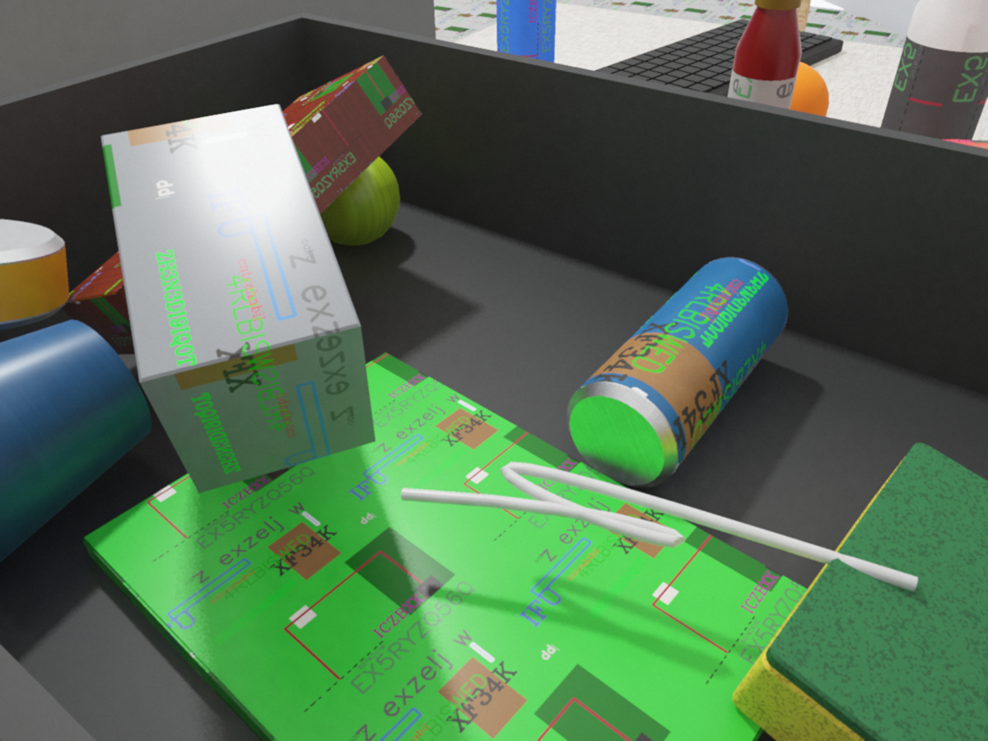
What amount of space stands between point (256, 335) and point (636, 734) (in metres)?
0.172

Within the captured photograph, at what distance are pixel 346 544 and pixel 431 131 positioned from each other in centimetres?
31.9

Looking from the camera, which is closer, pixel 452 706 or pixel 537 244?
pixel 452 706

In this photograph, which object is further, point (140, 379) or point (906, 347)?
point (906, 347)

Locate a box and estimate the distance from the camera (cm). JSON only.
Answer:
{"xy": [235, 297], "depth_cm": 24.7}

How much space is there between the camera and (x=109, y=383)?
0.324 m

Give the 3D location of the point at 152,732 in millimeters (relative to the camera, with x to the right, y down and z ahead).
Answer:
(-115, 122, 268)

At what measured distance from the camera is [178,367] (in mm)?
230

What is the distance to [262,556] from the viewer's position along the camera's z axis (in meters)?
0.310

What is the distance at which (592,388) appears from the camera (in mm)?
330

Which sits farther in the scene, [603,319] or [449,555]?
[603,319]

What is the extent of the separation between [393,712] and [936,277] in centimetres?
32.0

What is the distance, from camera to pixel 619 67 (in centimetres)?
78.8

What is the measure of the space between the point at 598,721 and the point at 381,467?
14.3 centimetres

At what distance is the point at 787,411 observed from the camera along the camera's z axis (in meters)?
0.394

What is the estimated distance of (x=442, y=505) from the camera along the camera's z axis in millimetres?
330

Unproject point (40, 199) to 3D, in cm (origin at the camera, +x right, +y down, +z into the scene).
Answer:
(-25.8, -9.7, 45.3)

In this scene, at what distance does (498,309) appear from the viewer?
471mm
